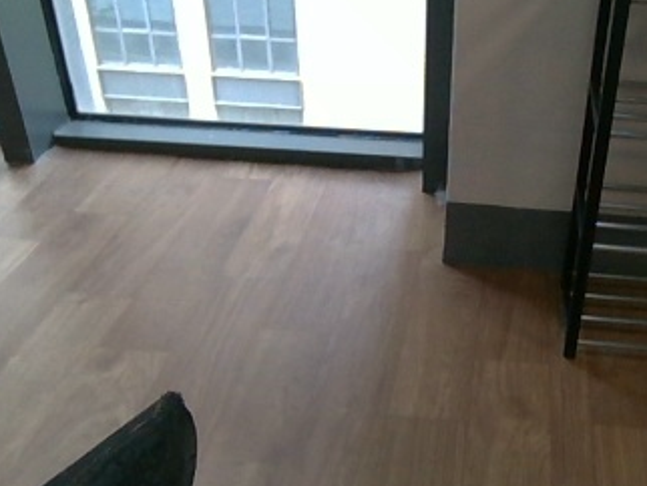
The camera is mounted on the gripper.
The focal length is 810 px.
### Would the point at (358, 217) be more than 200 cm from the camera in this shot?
no

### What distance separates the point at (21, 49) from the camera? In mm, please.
approximately 1695 mm

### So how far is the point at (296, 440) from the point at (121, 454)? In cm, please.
approximately 87.1 cm

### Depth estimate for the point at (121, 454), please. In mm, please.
approximately 89 mm

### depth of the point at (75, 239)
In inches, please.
approximately 54.6 in

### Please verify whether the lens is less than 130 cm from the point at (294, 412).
yes

